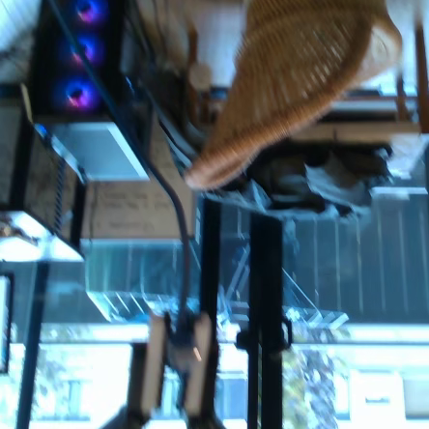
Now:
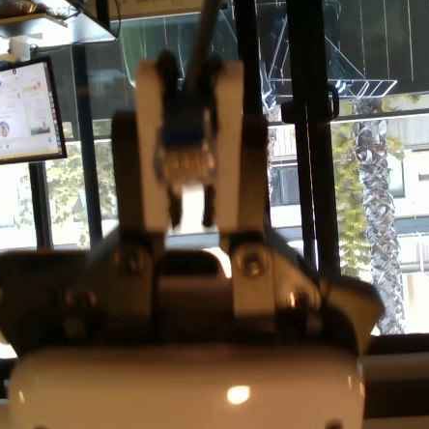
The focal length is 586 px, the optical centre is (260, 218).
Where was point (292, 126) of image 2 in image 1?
[246, 353]
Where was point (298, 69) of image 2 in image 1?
[255, 298]
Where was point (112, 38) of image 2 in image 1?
[79, 258]
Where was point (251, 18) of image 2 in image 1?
[216, 248]
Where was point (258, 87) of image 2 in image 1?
[215, 309]
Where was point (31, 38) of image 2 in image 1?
[0, 253]
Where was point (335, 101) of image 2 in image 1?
[289, 334]
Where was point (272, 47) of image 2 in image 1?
[232, 272]
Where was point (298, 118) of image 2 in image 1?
[251, 343]
